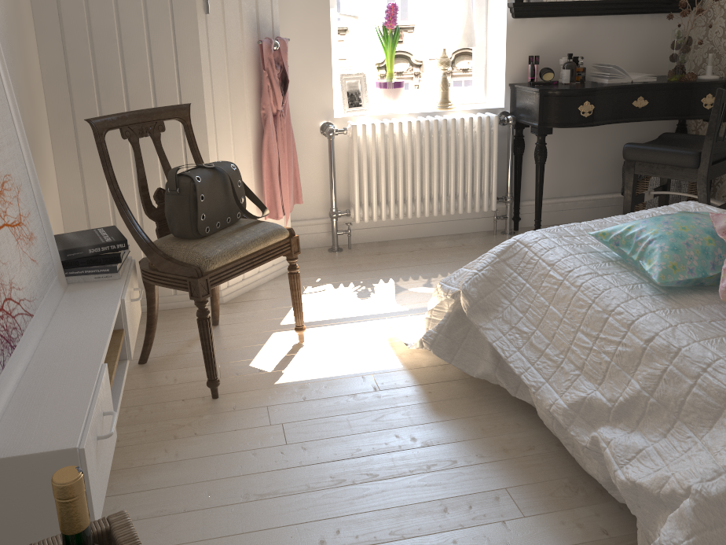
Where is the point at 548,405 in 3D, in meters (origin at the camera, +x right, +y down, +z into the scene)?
(0.47, 0.33, 1.80)

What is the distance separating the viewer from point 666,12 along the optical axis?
3.75 metres

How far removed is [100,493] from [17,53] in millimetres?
1596

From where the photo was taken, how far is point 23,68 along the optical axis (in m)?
2.35

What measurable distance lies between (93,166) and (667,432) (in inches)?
89.3

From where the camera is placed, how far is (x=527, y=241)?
2.20 m

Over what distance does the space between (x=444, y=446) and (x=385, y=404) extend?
28 cm

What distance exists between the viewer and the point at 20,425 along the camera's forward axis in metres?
1.35

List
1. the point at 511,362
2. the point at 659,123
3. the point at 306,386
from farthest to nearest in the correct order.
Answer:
the point at 659,123
the point at 306,386
the point at 511,362

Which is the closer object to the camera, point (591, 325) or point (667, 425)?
point (667, 425)

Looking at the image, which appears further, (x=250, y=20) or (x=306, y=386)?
(x=250, y=20)

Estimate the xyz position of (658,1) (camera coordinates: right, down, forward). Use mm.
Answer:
(1600, -1467, 3677)

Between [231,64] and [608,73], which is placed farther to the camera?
[608,73]

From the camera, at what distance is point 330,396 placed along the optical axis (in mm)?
2297

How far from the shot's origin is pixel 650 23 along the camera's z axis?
3.77 m

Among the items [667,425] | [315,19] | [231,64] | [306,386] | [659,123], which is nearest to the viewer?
[667,425]

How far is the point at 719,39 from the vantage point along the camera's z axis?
144 inches

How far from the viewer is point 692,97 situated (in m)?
3.52

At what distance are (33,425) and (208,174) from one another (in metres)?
1.15

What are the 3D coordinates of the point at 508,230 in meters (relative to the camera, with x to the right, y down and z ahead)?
(0.81, -0.23, 3.88)

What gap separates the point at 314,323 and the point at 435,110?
1.52 metres

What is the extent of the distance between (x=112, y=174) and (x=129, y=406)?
77cm

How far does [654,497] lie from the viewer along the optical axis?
1.34 metres
